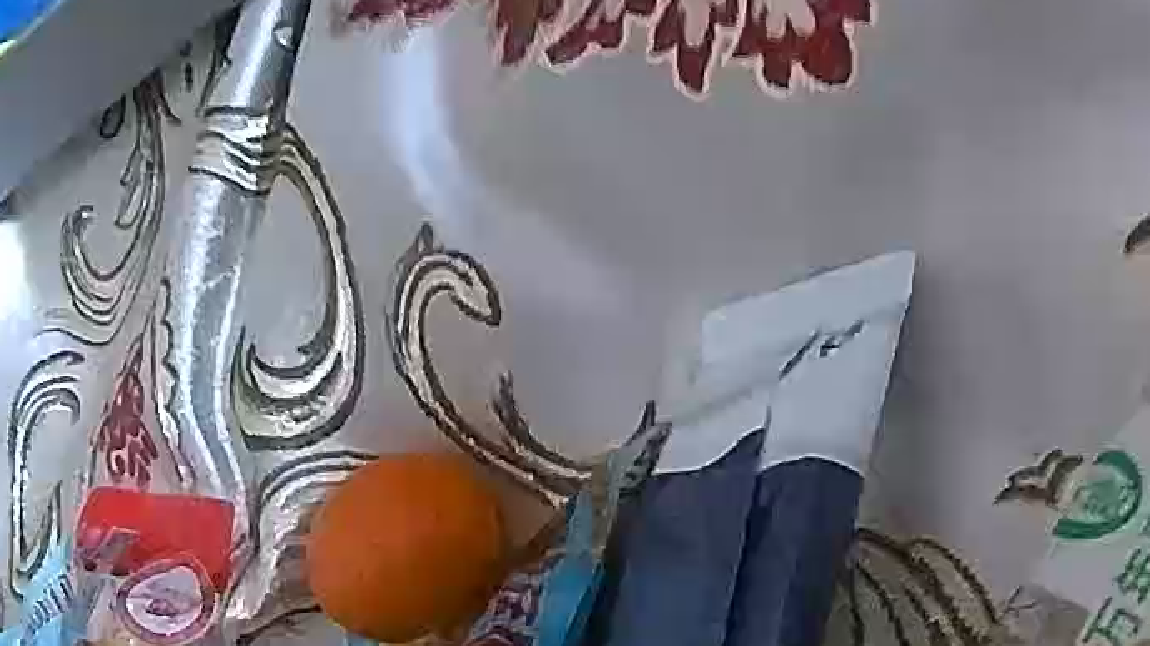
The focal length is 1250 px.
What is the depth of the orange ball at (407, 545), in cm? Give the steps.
Real span ≈ 3.6 cm
Opposite edges: (407, 453), (407, 645)
Span in pixels = 645 - 453 = 192 px
Depth = focal length · real span / span in pixels = 1250 · 3.6 / 192 = 23.4 cm
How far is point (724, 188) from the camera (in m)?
0.209
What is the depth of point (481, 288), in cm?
23.0
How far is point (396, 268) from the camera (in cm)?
23.6
